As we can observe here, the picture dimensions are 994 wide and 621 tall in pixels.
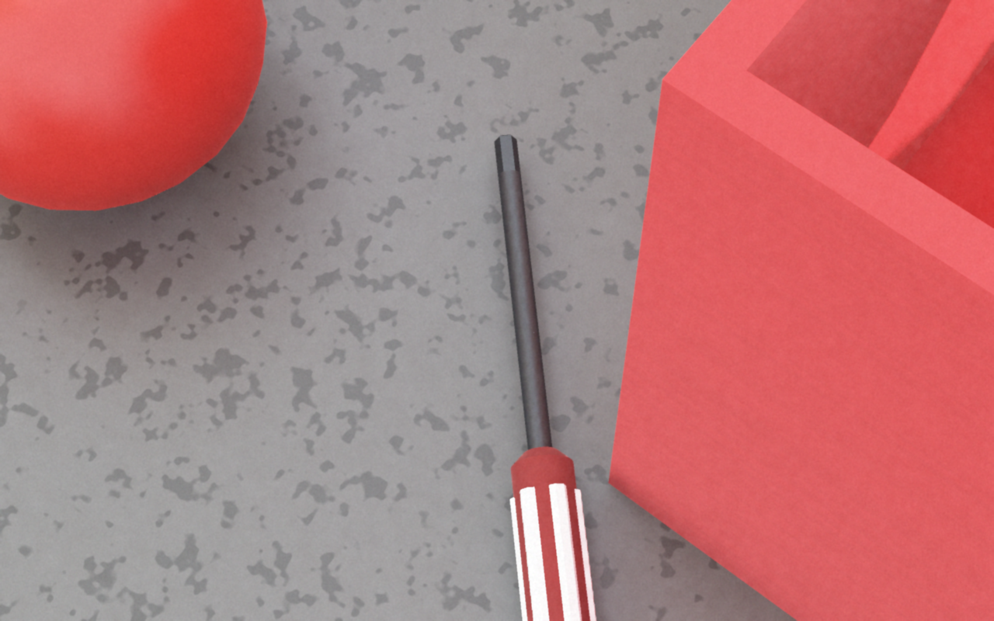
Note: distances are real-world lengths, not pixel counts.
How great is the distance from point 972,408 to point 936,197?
39 mm

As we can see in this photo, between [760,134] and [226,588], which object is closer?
[760,134]

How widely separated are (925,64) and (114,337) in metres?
0.19

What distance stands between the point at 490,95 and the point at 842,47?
0.16m

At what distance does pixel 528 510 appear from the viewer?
15.74 inches

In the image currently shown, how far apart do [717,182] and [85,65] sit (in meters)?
0.16

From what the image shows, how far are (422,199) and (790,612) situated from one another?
0.13 meters

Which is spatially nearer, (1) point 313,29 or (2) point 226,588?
(2) point 226,588

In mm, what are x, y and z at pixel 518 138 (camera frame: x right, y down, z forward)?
(5, -42, 454)

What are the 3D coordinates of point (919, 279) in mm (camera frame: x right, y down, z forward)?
(58, -4, 258)

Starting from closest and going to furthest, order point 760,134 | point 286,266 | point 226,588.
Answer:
point 760,134
point 226,588
point 286,266

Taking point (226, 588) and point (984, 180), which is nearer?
point (226, 588)

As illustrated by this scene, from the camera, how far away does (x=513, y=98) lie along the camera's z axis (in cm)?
45.9

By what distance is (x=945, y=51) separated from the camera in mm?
396

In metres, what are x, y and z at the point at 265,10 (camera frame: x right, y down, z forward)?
(-0.058, -0.076, 0.471)

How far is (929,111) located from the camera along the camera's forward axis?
428mm

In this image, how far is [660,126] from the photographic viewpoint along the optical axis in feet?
0.90

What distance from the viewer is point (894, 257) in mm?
258

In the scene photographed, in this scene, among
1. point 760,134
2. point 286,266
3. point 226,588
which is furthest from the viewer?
point 286,266

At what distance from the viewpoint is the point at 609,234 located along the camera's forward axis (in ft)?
1.45

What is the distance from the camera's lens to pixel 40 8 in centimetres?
38.3

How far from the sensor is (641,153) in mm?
452
